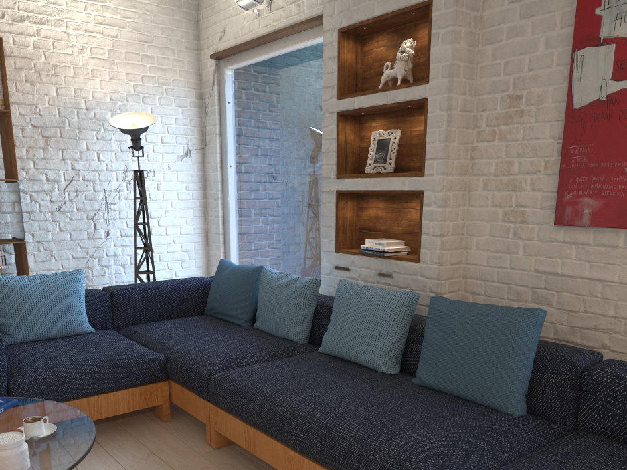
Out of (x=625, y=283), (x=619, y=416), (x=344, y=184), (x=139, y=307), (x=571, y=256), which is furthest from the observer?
(x=139, y=307)

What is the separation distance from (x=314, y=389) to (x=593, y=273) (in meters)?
1.31

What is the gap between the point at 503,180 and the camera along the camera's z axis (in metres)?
2.90

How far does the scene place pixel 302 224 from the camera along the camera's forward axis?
4.31 m

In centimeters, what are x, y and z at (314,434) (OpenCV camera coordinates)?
(1, 75, 212)

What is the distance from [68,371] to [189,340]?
2.31 feet

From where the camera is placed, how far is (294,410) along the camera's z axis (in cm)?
228

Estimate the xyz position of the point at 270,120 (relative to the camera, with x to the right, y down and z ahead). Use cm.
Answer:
(-32, -84, 457)

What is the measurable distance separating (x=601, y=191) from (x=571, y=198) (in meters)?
0.13

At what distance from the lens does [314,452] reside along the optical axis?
2.10m

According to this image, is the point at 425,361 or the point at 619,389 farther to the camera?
the point at 425,361

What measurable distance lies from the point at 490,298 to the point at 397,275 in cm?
52

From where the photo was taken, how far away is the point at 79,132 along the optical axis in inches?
179

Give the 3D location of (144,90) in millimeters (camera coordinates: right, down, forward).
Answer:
(-1337, -1120, 4856)

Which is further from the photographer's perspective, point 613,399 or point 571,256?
point 571,256

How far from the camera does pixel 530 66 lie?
279 cm

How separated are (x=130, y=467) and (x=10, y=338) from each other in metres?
1.17

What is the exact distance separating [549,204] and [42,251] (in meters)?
3.54

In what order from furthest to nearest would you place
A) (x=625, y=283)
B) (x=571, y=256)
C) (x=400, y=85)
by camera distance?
(x=400, y=85)
(x=571, y=256)
(x=625, y=283)

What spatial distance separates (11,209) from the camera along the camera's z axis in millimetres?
4133

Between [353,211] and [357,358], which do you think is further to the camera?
[353,211]

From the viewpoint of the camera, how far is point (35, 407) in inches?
88.7

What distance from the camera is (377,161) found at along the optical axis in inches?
134
